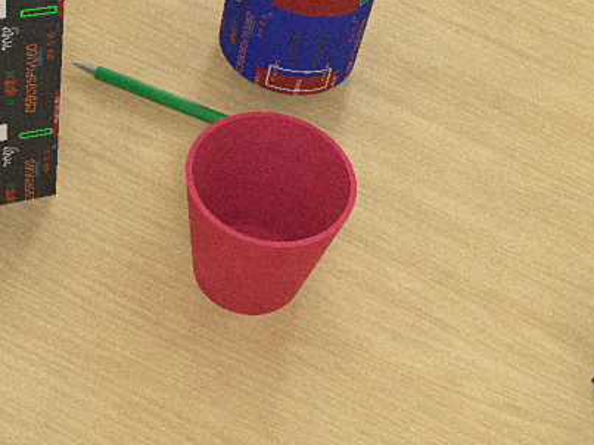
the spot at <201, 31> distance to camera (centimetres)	73.1
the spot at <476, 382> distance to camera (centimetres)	61.7
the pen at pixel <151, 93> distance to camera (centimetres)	68.5
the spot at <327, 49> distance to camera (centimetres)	68.1
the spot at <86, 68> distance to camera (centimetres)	68.9
